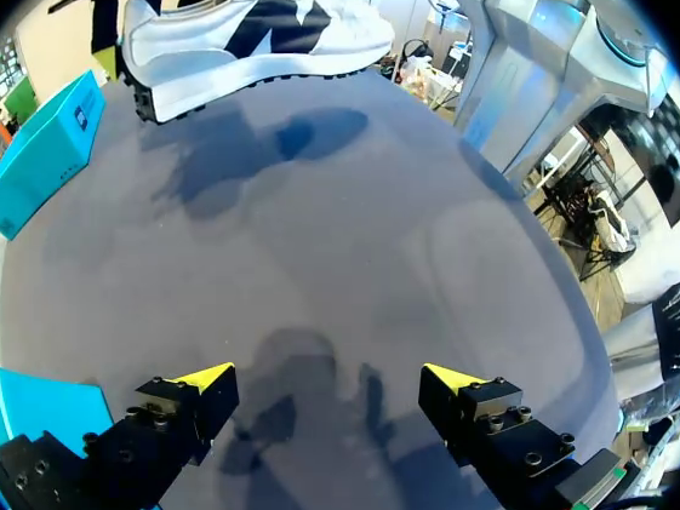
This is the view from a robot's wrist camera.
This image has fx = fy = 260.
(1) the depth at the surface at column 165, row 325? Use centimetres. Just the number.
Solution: 19.9
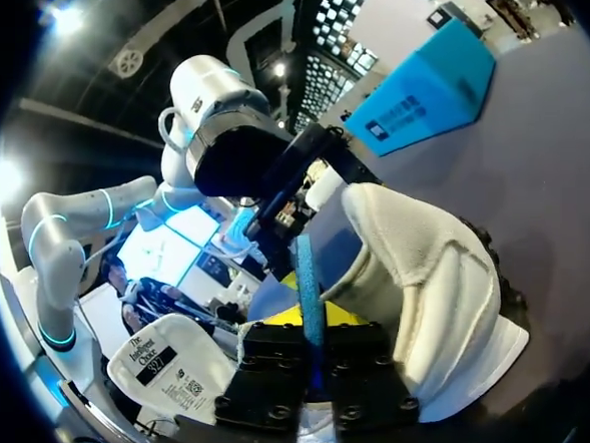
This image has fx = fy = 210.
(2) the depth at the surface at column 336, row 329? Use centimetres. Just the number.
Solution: 8.2
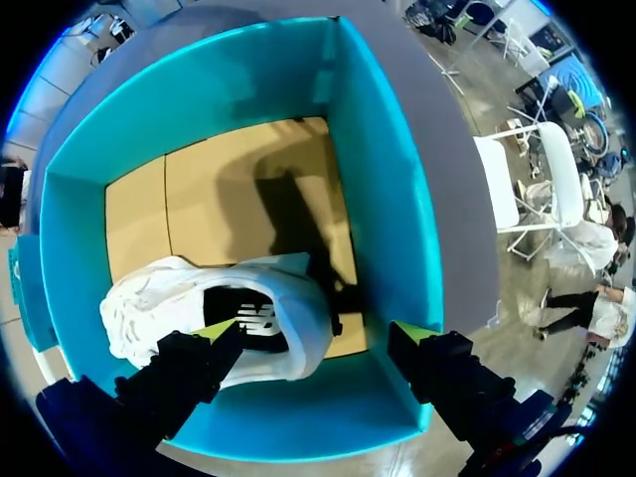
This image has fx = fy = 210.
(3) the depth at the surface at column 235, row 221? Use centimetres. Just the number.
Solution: 21.3
